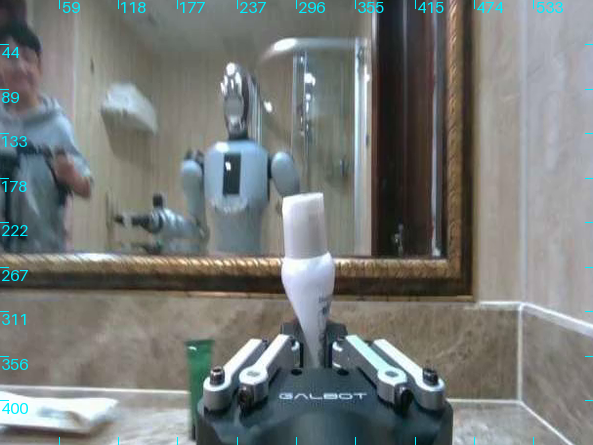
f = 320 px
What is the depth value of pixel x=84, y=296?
55.8cm
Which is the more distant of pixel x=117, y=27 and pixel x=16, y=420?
pixel x=117, y=27
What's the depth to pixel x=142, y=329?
55.1cm
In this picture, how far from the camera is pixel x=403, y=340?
52.8cm
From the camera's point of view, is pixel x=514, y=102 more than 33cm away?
yes
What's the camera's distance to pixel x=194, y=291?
55.0cm
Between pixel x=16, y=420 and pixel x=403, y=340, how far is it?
55.8cm
